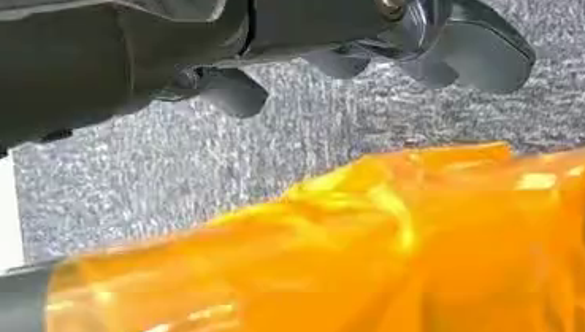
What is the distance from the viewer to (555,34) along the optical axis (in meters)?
0.65

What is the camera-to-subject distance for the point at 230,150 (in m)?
0.94

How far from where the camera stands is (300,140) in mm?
855

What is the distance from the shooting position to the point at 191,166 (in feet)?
3.26

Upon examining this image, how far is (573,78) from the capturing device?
0.64m

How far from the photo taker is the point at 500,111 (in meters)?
0.69

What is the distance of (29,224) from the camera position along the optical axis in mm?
1294

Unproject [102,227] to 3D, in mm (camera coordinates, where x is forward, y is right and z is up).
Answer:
(1141, -308, -104)

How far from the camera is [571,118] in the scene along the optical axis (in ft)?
2.09

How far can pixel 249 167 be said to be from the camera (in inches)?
36.03
